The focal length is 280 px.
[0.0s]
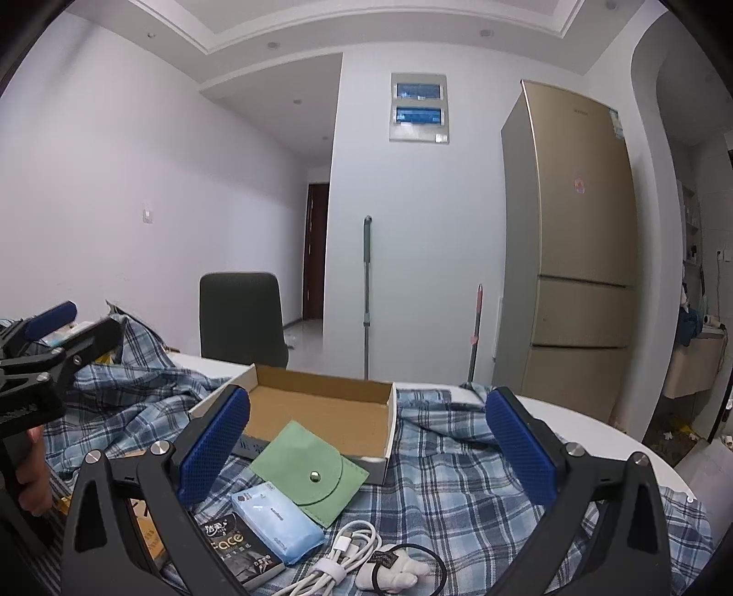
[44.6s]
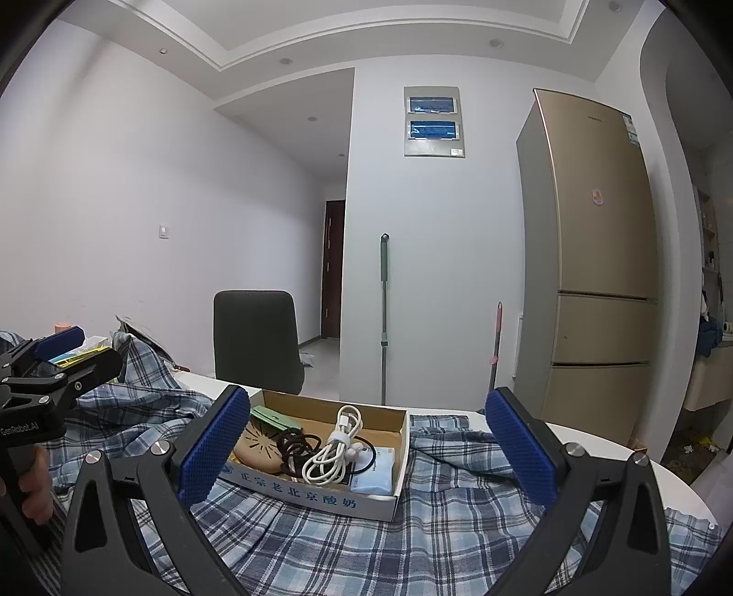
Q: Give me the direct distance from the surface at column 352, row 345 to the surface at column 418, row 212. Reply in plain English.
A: That's roughly 79 centimetres.
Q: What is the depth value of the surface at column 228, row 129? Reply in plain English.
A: Roughly 196 centimetres from the viewpoint.
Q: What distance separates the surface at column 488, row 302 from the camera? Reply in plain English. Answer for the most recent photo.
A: Roughly 131 centimetres.
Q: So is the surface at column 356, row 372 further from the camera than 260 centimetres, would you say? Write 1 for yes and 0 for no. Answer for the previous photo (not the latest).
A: 0
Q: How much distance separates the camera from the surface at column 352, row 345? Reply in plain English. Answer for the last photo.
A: 151 centimetres, roughly.
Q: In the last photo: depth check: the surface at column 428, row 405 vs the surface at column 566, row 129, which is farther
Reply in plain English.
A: I think the surface at column 428, row 405.
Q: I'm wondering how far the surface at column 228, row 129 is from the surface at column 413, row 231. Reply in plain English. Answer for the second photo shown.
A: 199 centimetres or so.
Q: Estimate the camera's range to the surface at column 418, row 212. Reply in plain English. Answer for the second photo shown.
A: I'd say 137 centimetres.
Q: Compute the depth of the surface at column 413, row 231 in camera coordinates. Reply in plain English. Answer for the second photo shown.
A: 139 centimetres, roughly.
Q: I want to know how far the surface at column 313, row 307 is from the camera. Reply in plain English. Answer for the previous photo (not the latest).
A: It's roughly 438 centimetres from the lens.
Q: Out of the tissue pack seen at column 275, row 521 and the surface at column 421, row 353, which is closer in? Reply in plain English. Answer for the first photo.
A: The tissue pack seen at column 275, row 521 is closer to the camera.
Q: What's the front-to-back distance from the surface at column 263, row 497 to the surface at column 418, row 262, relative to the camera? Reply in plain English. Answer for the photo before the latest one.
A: by 122 centimetres
